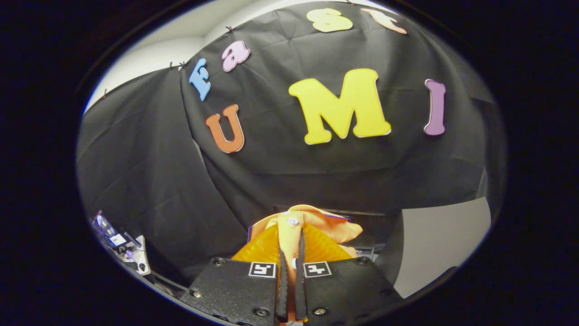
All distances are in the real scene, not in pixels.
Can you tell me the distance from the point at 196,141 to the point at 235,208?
67.7cm

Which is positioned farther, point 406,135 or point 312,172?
point 312,172

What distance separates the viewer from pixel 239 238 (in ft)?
3.53

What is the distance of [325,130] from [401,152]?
0.36 meters

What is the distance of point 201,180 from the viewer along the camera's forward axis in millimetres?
939

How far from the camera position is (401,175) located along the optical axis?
0.54 metres

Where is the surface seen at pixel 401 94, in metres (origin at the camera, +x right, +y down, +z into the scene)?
(0.417, -0.307, 0.376)

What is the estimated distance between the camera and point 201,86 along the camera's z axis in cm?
73.3

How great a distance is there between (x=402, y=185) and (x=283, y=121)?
686 millimetres

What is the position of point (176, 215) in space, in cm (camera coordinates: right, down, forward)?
(-85.4, 43.0, 72.4)

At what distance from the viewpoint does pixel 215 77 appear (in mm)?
667

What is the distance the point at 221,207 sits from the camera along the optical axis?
1.02 metres

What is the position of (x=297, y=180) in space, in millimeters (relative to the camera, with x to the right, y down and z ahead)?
(23, 101, 767)

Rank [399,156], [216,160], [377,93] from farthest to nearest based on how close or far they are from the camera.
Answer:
[216,160]
[399,156]
[377,93]

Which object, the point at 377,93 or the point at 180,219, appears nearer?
the point at 377,93

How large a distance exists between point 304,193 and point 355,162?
1.135 ft

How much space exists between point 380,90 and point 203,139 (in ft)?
3.62

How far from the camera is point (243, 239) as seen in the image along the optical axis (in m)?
1.09

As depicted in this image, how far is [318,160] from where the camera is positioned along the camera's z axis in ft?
2.19

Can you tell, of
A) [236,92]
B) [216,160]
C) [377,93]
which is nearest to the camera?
[377,93]

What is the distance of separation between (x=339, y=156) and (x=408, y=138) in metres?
0.34

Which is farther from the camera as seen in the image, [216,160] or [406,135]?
[216,160]

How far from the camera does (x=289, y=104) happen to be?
587mm
